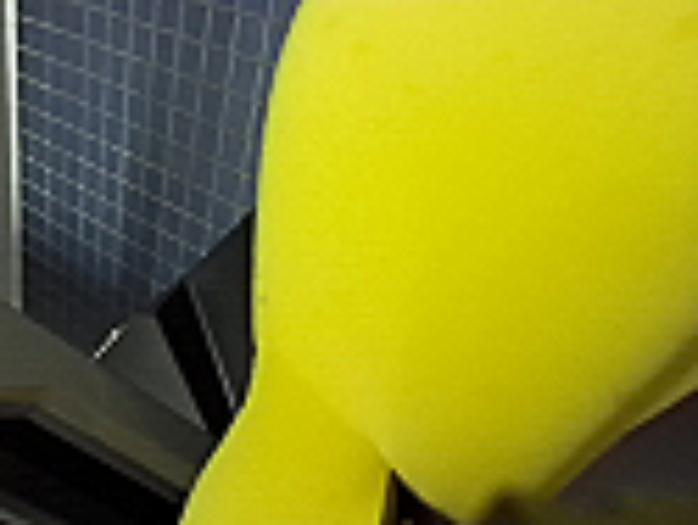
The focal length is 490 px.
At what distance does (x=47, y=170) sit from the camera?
38.60 inches

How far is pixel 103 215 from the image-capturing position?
936 millimetres

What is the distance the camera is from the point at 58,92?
907 mm

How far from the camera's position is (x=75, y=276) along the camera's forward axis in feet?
3.37

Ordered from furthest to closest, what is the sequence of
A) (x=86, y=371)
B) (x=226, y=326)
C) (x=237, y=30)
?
(x=237, y=30)
(x=226, y=326)
(x=86, y=371)

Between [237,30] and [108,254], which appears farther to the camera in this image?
[108,254]

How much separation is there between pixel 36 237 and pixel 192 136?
1.728 ft

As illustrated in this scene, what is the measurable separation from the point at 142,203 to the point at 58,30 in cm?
33.5

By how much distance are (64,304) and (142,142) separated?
464 mm

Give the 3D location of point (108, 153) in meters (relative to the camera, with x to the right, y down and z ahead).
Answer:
(-0.432, -0.196, 0.884)

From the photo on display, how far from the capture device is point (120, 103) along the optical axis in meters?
0.84

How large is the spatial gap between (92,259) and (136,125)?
315mm

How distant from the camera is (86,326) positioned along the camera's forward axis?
1050 millimetres

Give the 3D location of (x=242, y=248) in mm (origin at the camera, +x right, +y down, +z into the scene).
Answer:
(-97, -13, 450)

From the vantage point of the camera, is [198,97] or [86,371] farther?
[198,97]

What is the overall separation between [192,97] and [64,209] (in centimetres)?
43.1

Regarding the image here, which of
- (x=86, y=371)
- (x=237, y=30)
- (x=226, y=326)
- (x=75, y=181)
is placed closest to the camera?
(x=86, y=371)

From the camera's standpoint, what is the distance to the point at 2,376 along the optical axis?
0.23 m

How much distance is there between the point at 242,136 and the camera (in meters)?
0.73

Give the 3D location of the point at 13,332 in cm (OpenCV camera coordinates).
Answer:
(-16.9, 3.5, 24.6)

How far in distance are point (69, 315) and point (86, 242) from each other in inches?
7.76

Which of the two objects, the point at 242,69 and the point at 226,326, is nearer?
the point at 226,326

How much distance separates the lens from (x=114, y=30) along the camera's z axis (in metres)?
0.80
